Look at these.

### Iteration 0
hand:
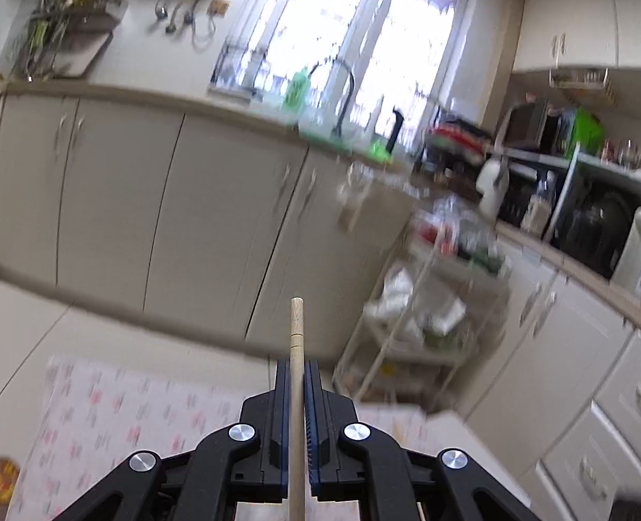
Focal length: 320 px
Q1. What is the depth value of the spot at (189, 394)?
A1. Estimated at 34.2 cm.

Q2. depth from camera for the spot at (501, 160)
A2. Approximately 116.2 cm.


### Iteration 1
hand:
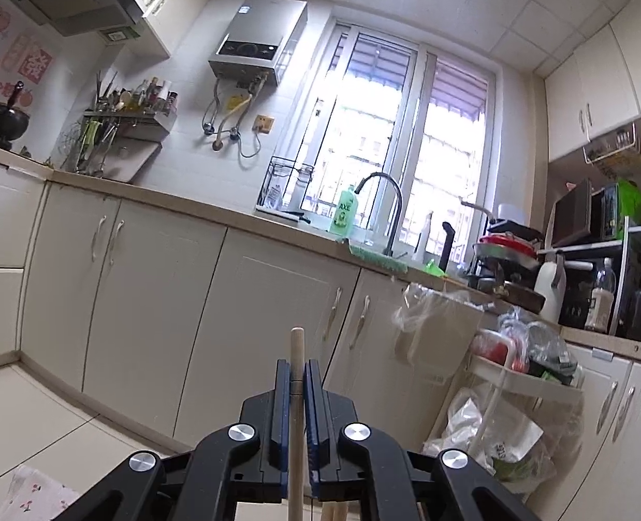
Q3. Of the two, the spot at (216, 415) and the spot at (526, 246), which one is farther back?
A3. I'd go with the spot at (526, 246).

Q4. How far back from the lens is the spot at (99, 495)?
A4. 4.3 cm or so.

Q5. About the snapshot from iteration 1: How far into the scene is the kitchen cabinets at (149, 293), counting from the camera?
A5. Close to 83.3 cm.


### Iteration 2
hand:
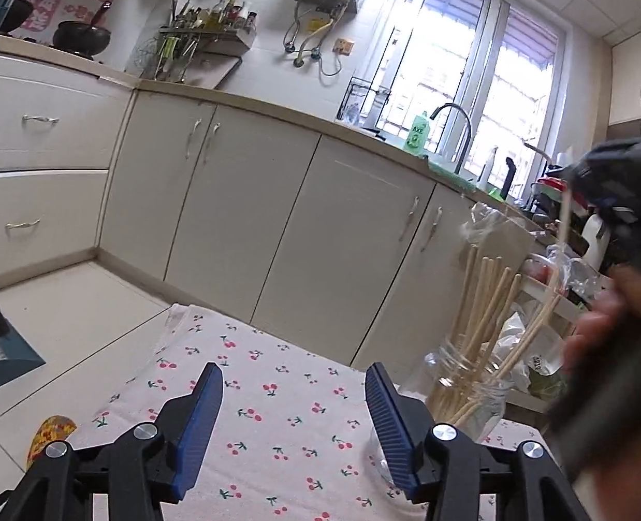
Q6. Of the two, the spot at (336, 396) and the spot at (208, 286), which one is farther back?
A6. The spot at (208, 286), by depth.

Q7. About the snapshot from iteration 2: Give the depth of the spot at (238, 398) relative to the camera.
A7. It's 23.3 cm away.


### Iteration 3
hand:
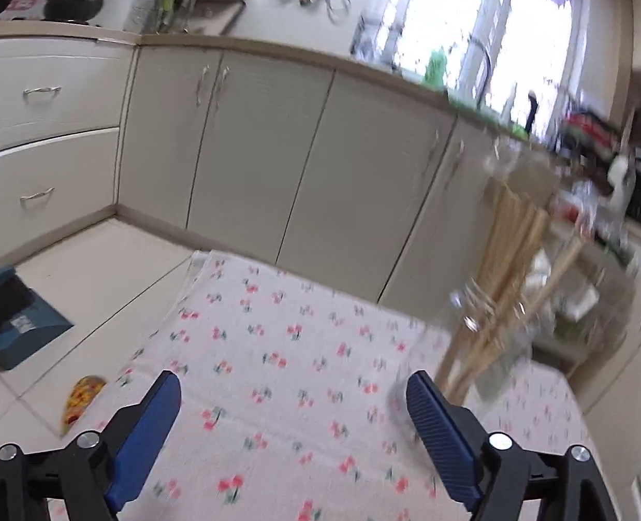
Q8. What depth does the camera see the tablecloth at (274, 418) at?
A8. 18.8 cm or so.

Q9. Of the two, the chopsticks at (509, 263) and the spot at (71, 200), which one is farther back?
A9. the spot at (71, 200)

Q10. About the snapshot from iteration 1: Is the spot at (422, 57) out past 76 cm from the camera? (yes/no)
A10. Yes.

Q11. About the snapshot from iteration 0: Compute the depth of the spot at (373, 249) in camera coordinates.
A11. It's about 104.1 cm away.

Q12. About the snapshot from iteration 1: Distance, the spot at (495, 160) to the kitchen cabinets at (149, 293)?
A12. 178.5 cm

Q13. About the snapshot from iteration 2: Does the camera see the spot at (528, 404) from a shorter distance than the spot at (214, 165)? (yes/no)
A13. Yes.

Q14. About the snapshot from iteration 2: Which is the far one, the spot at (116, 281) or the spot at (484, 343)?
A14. I think the spot at (116, 281).

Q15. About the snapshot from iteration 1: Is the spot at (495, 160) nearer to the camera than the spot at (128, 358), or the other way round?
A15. It's the spot at (128, 358).

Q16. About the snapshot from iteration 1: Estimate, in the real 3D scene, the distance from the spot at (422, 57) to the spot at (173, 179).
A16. They're about 166.9 cm apart.

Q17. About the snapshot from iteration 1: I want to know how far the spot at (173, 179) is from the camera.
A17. The spot at (173, 179) sits about 142.2 cm away.

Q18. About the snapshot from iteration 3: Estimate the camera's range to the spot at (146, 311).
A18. I'd say 82.5 cm.

